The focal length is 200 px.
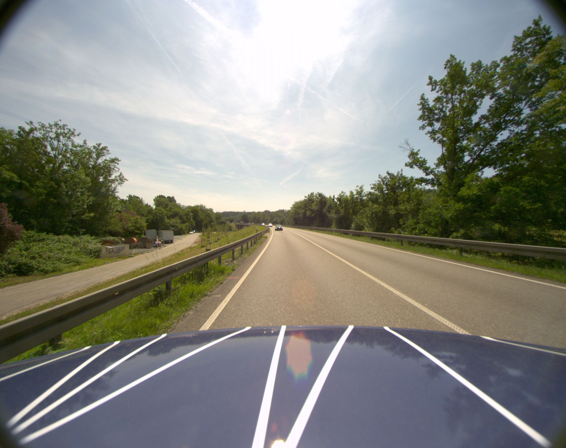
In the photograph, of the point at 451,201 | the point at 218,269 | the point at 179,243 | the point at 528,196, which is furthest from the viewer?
the point at 179,243

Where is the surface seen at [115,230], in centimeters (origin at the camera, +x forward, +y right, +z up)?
(3895, -3244, -136)

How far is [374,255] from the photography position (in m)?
9.90

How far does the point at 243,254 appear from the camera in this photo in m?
11.9

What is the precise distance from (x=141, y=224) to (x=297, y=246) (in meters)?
53.0

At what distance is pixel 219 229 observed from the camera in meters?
50.8

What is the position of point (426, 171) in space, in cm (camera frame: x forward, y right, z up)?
(1415, 1027, 372)

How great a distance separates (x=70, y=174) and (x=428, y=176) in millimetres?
46648

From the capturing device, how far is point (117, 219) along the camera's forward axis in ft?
137

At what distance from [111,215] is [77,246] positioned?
20771mm

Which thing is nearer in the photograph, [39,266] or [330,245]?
[330,245]

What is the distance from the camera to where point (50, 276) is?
18.3 metres

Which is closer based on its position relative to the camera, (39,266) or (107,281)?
(107,281)

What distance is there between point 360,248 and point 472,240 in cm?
636

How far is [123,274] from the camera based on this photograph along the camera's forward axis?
1913 cm

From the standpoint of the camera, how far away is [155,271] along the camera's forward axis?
19.9 meters

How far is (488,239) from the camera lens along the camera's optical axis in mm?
9714

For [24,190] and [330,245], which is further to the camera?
[24,190]

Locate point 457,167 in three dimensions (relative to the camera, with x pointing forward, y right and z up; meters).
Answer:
(12.95, 11.44, 3.66)

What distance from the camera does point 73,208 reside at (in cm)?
3624

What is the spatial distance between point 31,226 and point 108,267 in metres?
14.3

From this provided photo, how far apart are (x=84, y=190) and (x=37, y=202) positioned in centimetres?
782

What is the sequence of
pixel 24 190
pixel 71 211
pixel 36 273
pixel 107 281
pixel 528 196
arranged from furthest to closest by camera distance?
pixel 71 211 → pixel 24 190 → pixel 36 273 → pixel 107 281 → pixel 528 196
